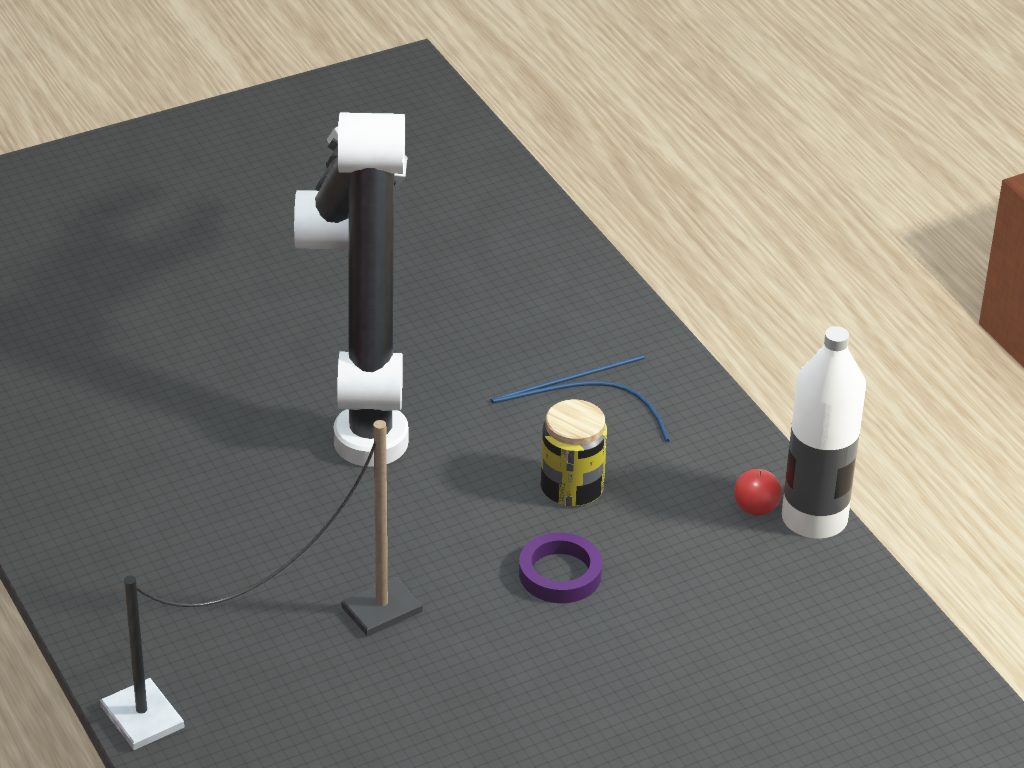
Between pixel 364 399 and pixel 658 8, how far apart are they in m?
2.484

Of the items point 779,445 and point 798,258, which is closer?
point 779,445

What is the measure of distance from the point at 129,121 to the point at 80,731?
953 millimetres

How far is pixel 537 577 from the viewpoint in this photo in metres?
3.650

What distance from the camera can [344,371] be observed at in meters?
3.768

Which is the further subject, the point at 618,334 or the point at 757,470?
the point at 618,334

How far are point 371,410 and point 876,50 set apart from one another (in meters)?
2.471

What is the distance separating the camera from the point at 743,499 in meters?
3.755

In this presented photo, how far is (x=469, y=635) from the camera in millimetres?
3602

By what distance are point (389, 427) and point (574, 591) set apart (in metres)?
0.376

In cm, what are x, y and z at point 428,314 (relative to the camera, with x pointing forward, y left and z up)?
(409.1, 12.0, 9.9)

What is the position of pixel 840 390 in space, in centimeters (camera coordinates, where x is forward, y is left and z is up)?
(359.9, -41.4, -0.8)

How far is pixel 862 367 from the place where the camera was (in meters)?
5.172

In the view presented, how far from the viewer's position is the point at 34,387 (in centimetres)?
395.0

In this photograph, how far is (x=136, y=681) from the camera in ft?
11.260

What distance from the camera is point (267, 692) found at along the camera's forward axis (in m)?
3.520

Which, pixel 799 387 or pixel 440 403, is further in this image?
pixel 440 403
